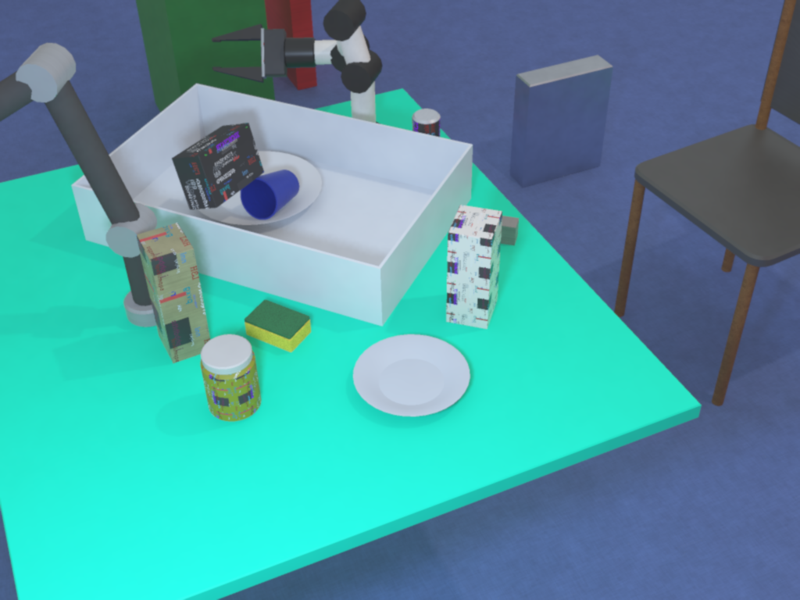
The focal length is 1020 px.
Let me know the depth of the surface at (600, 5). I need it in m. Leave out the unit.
4.23
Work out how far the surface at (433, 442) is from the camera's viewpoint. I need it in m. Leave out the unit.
1.49
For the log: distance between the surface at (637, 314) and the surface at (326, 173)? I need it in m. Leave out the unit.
1.10
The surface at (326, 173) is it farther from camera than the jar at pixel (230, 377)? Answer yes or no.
Yes.
